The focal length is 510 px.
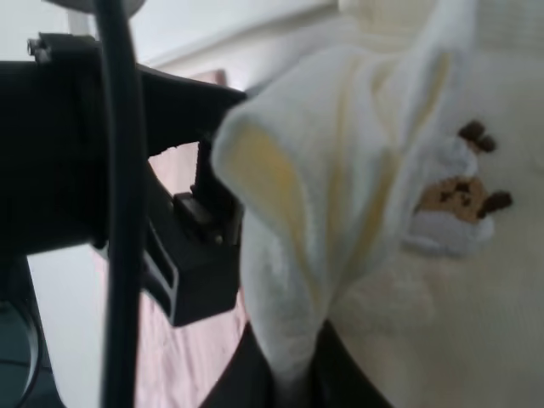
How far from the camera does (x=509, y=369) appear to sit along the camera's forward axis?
0.099 m

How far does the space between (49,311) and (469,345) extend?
2.237 ft

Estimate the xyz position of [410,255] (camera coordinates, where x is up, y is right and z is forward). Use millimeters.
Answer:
(-16, 46, 170)

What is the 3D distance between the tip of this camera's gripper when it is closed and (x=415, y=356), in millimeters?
77

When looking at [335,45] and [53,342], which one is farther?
[53,342]

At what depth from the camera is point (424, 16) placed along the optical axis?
16.9 centimetres

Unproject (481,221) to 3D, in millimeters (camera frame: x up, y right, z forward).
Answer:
(-4, 63, 154)

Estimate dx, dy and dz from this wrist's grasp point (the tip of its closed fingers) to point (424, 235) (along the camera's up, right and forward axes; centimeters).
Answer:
(2.2, 4.5, 4.5)

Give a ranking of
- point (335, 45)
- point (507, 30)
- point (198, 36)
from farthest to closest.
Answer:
1. point (198, 36)
2. point (335, 45)
3. point (507, 30)

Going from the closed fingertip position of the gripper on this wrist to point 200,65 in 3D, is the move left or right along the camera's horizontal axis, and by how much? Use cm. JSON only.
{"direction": "left", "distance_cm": 4.4}

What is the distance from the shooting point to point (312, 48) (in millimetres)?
218

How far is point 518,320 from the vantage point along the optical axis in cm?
15.3

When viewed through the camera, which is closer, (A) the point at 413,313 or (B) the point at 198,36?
(A) the point at 413,313

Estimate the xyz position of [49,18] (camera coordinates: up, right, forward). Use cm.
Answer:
(16.9, -19.6, 45.9)

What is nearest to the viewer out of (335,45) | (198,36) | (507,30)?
(507,30)

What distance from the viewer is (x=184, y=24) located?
0.291m

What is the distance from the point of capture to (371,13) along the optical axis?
7.44 inches

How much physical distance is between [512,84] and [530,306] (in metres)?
0.064

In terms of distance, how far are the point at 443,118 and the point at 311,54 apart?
82mm

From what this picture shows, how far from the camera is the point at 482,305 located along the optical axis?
15.9 centimetres

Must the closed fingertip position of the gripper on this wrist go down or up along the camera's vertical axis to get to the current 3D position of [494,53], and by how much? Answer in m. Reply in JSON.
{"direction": "up", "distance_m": 0.074}

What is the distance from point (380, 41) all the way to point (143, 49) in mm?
200

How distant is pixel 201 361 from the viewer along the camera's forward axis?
1.170ft

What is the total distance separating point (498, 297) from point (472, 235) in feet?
0.065

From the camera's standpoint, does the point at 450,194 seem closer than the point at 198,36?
Yes

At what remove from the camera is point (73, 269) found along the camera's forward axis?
1.940ft
